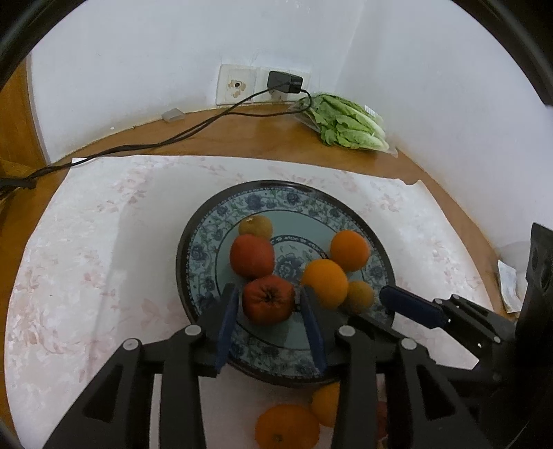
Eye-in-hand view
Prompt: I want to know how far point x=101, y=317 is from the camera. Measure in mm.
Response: 105

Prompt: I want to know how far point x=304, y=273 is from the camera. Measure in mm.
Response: 133

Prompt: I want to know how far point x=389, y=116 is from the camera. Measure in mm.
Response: 466

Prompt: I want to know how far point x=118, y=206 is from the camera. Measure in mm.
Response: 165

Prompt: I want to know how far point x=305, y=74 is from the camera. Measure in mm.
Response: 424

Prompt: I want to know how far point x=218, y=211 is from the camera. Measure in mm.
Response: 170

